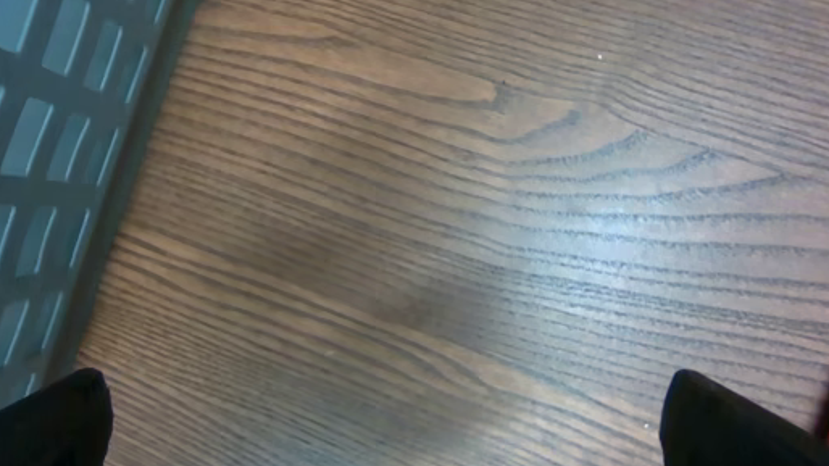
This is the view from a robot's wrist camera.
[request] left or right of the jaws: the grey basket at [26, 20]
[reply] Left.
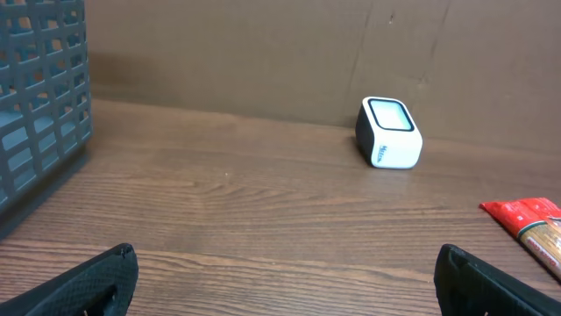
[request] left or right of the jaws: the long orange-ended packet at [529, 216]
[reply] Right.
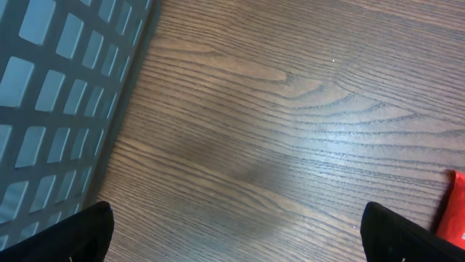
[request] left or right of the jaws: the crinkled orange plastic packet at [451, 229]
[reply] Right.
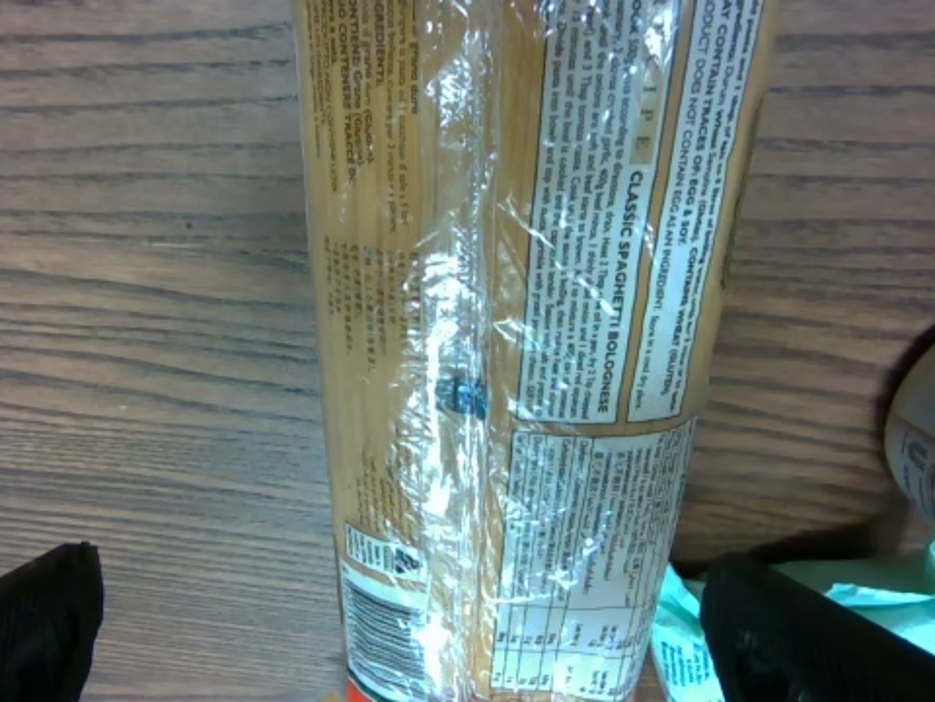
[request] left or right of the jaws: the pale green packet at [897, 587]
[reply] Right.
